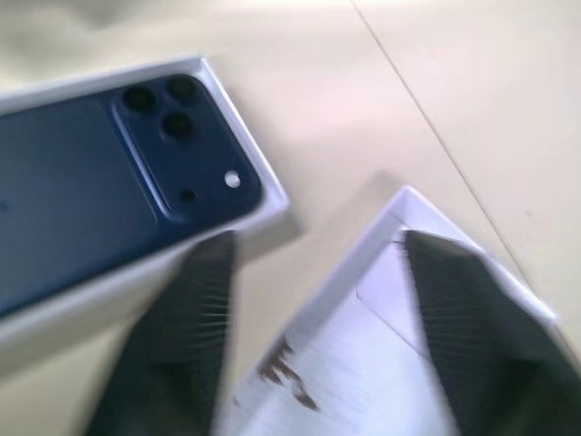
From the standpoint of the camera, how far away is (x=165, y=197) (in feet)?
0.51

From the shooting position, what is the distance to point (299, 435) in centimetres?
15.6

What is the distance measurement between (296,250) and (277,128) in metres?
0.07

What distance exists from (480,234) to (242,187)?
5.62 inches

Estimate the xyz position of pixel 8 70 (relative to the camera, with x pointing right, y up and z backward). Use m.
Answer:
(-0.136, 0.071, -0.183)

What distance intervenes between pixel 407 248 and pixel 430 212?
0.13m

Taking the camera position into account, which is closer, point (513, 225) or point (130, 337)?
point (130, 337)

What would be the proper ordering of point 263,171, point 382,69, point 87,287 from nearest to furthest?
point 87,287 < point 263,171 < point 382,69

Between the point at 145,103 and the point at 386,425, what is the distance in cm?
17.5

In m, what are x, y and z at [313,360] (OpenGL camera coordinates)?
(0.010, -0.062, -0.168)

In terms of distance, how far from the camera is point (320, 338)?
17.3 cm

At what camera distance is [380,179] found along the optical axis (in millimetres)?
222

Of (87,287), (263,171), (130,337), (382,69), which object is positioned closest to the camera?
(130,337)

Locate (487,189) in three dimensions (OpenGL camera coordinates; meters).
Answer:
(0.124, 0.018, -0.245)

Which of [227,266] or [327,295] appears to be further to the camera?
[327,295]

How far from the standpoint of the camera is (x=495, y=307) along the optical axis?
0.221 feet

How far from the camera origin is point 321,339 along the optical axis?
0.17 metres

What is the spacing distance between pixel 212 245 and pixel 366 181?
14.4 cm

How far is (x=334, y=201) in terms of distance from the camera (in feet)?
0.68

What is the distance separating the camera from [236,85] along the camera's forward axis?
215mm

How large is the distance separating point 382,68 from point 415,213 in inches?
4.38

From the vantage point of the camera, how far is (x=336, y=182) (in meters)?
0.21

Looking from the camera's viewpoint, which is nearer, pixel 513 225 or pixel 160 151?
pixel 160 151
